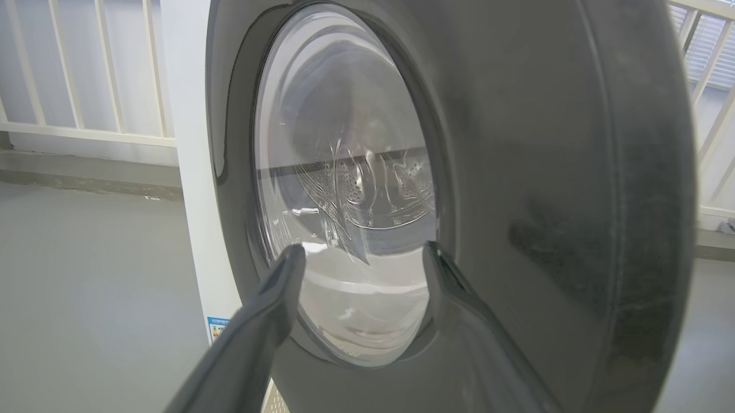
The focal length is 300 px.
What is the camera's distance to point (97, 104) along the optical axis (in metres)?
1.141

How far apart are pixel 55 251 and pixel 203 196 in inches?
31.97

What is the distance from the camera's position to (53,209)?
1074 millimetres

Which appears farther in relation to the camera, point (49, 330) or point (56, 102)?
point (56, 102)

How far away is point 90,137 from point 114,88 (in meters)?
0.250

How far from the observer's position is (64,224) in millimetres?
998

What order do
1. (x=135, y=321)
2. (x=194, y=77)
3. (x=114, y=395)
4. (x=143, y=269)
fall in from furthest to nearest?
(x=143, y=269) → (x=135, y=321) → (x=114, y=395) → (x=194, y=77)

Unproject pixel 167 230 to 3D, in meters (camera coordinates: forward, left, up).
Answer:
(1.042, 0.696, -0.084)

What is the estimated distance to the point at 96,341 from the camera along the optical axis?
0.629 metres

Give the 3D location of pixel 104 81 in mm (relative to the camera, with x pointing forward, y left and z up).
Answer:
(1102, 1003, 477)

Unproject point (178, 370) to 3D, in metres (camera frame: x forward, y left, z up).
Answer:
(0.597, 0.379, -0.329)

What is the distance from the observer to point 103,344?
2.053 ft

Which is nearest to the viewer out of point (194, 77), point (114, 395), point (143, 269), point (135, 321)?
point (194, 77)

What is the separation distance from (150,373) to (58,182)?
1118 millimetres

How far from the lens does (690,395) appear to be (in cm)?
64.6

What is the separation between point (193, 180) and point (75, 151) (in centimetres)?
135.7

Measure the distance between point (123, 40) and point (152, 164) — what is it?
1.717 feet

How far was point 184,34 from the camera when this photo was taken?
0.361m

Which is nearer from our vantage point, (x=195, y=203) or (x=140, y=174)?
(x=195, y=203)

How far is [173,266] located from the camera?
2.875 ft

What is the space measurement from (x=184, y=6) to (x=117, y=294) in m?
0.745

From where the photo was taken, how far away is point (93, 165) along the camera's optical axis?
1.266m

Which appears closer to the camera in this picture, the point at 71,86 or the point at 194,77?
the point at 194,77
